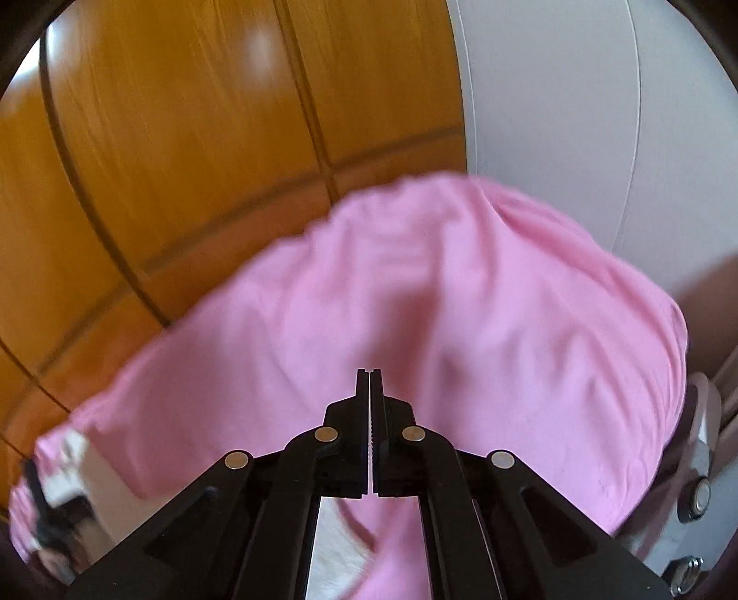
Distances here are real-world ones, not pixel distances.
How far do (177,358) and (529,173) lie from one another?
76.9cm

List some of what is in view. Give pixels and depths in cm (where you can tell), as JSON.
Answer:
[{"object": "sheet", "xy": [415, 300], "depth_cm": 34.1}, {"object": "white wall", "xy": [577, 116]}, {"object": "sweater", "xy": [99, 485]}]

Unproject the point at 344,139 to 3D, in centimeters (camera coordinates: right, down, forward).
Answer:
(-3.9, -27.2, 40.4)

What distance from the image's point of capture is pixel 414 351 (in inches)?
11.91

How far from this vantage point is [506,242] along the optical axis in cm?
35.4

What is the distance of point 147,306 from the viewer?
0.360m

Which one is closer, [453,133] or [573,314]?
[573,314]

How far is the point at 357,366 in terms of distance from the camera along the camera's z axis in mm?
310

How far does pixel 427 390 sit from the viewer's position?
27.1cm

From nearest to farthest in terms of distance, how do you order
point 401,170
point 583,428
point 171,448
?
point 583,428, point 171,448, point 401,170

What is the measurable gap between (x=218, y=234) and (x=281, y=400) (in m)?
0.266

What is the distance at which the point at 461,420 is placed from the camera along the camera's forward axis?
0.242 m

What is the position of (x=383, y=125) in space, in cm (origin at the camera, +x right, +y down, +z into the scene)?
(2.7, -31.6, 42.3)

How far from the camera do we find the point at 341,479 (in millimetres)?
65

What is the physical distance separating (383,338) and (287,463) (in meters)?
0.264

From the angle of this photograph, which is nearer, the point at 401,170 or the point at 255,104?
the point at 255,104

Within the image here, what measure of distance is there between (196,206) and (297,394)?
0.298 meters

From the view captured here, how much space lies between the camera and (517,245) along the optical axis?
0.350m
